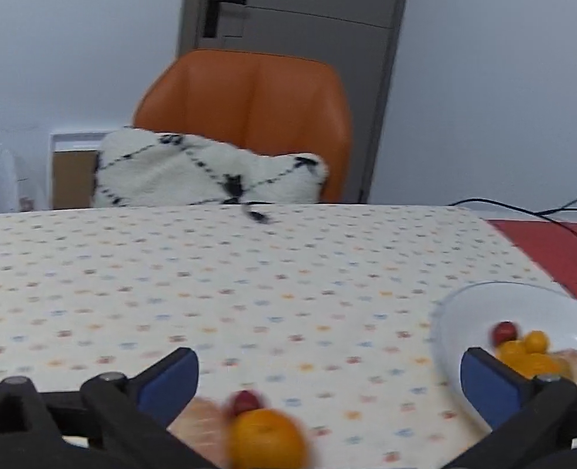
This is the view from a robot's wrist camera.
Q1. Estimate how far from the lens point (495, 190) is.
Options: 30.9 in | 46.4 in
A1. 46.4 in

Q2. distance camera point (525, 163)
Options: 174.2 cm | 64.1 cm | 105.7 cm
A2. 105.7 cm

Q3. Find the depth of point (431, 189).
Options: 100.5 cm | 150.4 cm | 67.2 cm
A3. 150.4 cm

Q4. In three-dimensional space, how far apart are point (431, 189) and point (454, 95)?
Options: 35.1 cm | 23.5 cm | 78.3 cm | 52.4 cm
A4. 35.1 cm

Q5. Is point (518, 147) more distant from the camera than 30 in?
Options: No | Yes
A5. Yes

